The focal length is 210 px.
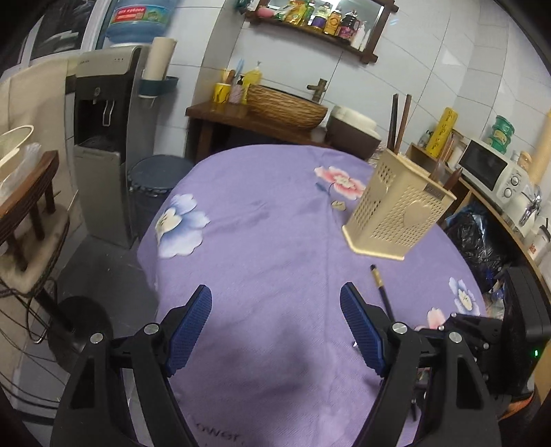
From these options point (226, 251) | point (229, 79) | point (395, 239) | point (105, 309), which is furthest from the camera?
point (229, 79)

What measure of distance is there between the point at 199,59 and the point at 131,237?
88.8 centimetres

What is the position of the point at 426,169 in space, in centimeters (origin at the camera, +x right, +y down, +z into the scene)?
(107.7, -44.0, 118.6)

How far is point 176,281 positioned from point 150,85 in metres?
0.711

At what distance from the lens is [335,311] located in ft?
0.710

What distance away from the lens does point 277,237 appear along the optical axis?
277mm

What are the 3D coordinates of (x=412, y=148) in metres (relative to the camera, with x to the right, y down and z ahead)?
(0.942, -0.571, 1.157)

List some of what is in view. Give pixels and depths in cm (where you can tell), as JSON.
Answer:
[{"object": "water dispenser", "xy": [100, 138]}, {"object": "black chopstick", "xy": [381, 291], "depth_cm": 26.1}, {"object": "woven basin", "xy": [286, 107], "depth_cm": 72.9}, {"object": "purple flowered tablecloth", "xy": [262, 248], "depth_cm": 25.2}, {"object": "microwave", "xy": [489, 169]}, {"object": "dark bin", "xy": [155, 179], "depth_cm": 70.1}]

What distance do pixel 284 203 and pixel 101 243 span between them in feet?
3.535

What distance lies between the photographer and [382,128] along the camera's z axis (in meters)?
1.122

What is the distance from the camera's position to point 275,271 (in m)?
0.233

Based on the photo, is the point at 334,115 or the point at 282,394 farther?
the point at 334,115

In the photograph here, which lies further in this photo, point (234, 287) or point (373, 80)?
point (373, 80)

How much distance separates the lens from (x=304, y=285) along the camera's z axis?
0.231 meters

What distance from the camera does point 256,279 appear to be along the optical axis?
217 millimetres

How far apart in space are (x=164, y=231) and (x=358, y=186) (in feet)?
1.579

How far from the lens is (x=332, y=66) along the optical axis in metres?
0.909

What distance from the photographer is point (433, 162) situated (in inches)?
43.83
